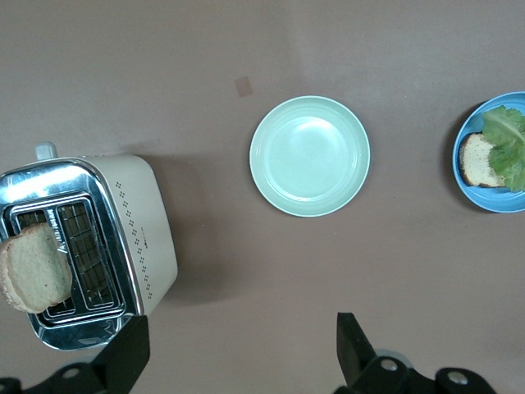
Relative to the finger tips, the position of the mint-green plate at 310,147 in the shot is higher.
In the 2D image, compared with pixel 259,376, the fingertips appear higher.
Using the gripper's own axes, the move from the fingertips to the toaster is 19 cm to the left, 4 cm up and 22 cm forward.
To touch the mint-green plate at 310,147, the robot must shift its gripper 9 cm to the right, 12 cm up and 39 cm forward.
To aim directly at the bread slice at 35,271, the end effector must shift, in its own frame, down.
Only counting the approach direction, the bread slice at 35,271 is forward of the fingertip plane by 21 cm.
